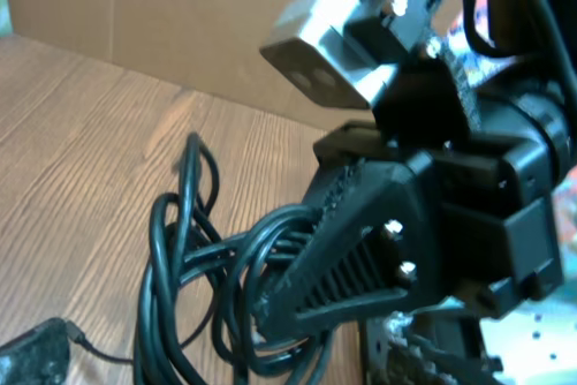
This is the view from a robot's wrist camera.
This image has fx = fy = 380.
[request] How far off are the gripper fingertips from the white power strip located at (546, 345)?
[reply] approx. 32.7 cm
